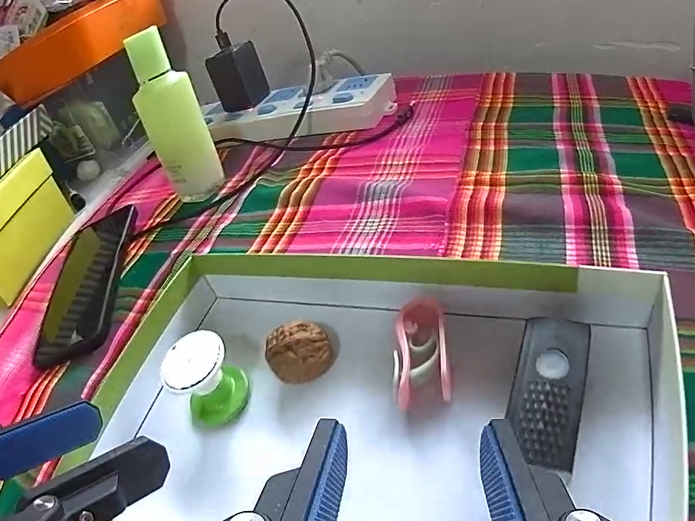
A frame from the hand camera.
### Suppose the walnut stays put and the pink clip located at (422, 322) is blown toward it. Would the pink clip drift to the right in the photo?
No

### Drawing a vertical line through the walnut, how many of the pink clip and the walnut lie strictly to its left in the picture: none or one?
None

